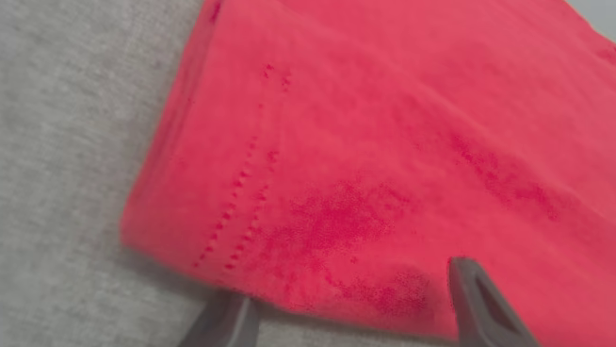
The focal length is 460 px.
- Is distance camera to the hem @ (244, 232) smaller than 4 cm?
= no
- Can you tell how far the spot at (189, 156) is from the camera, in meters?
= 0.087
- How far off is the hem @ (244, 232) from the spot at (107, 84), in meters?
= 0.045
